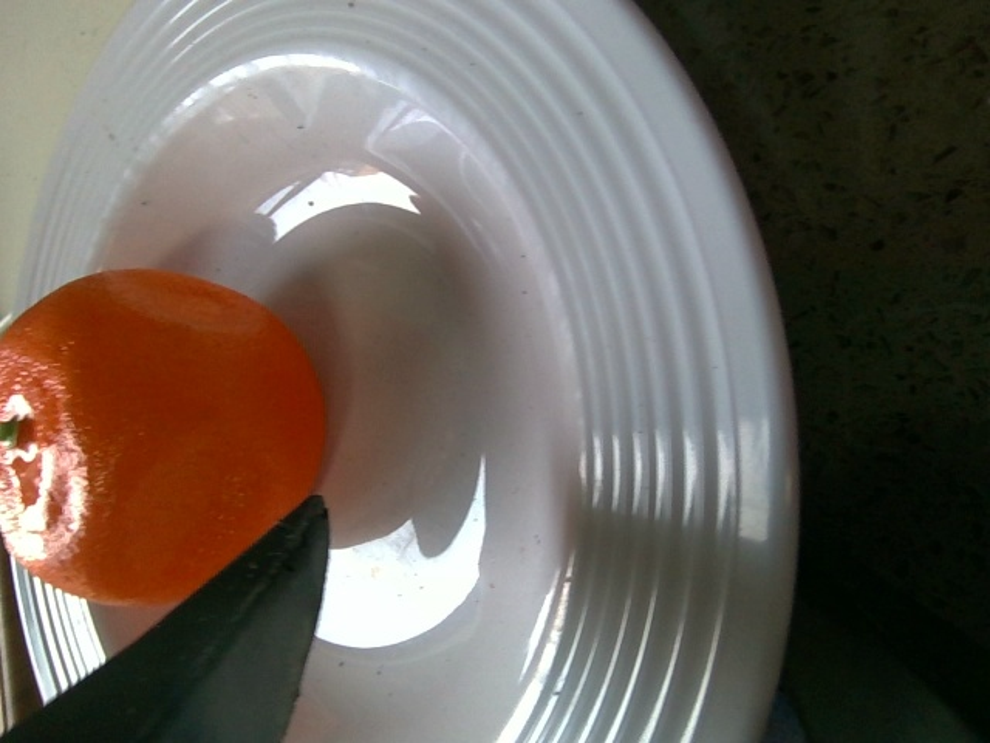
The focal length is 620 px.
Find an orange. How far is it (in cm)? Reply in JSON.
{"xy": [166, 401], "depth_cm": 11.2}
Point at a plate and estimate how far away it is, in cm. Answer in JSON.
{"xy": [483, 202], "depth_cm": 10.5}
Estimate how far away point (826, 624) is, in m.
0.083
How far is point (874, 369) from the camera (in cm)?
9.0
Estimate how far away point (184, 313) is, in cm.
12.3
